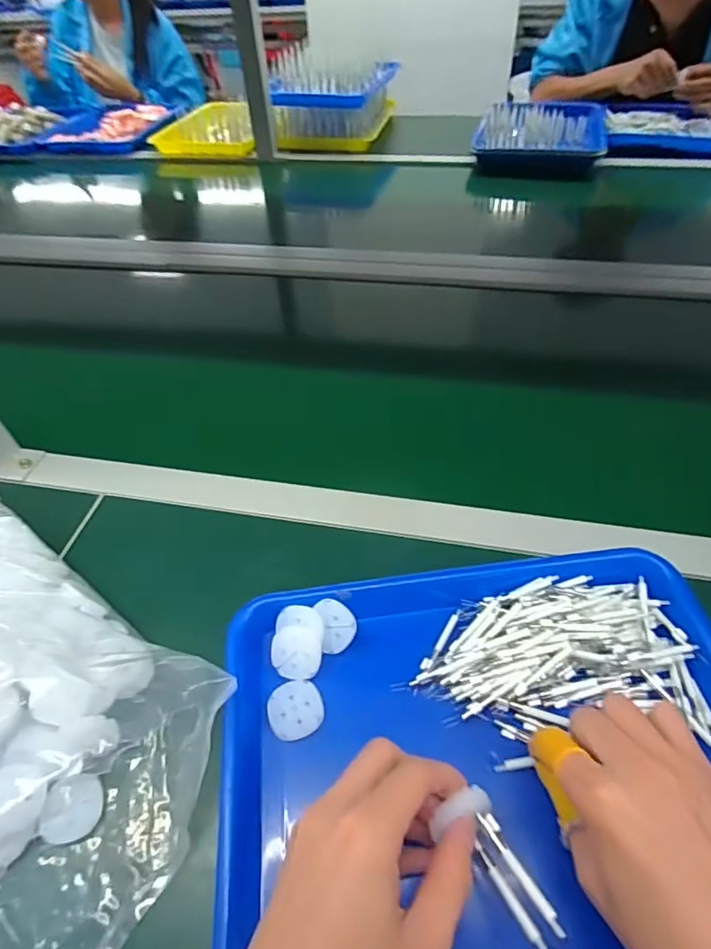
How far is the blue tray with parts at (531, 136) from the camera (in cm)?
97.4
